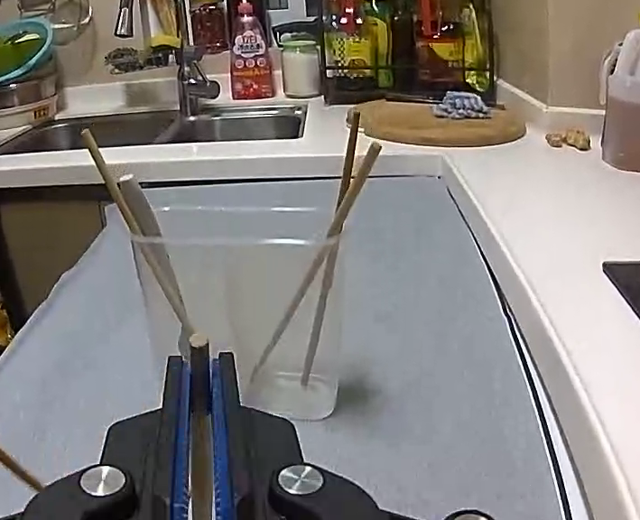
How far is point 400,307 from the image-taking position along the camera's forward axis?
55.2 centimetres

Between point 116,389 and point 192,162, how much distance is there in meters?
0.514

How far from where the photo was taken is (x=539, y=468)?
0.356 m

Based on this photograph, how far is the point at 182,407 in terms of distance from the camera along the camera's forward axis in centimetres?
9.8

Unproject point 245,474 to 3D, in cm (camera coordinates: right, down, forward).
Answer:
(-1.1, 3.4, 8.3)

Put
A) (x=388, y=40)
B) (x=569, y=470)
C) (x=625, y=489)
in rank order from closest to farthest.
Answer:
(x=625, y=489)
(x=569, y=470)
(x=388, y=40)

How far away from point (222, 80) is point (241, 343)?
111.6 centimetres

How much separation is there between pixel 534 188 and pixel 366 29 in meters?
0.651

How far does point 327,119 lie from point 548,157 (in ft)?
1.502

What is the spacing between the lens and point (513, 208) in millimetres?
651

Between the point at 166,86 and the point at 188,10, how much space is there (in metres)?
0.212

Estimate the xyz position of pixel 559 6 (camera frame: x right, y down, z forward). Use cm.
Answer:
(44.5, -42.9, 84.3)

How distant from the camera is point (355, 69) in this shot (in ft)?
3.930

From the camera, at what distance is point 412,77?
1.232 metres

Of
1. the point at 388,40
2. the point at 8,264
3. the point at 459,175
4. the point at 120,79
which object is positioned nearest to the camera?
the point at 459,175

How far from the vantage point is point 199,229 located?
406 mm

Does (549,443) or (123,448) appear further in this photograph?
(549,443)

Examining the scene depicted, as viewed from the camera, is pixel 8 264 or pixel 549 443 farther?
pixel 8 264

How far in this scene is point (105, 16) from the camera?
128.3 centimetres

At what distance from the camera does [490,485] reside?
1.141 feet

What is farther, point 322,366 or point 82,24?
point 82,24

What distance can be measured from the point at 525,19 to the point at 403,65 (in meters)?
0.343

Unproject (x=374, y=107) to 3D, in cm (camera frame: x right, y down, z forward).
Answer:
(11.6, -30.3, 108.9)
